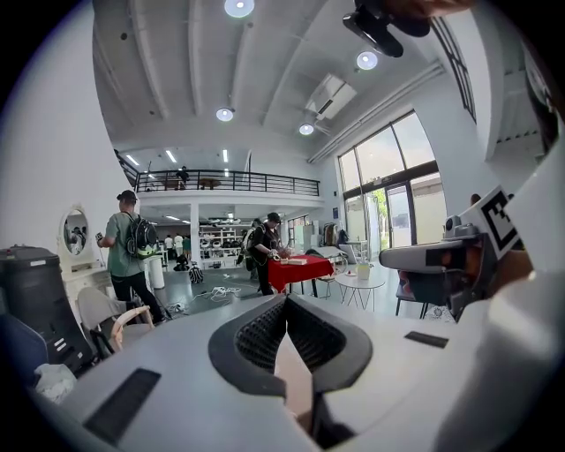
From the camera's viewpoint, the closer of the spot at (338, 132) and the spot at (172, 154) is the spot at (338, 132).
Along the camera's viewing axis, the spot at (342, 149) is 14.9 ft out.
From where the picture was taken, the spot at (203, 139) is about 14.5 ft away.
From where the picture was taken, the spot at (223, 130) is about 14.7 ft away.
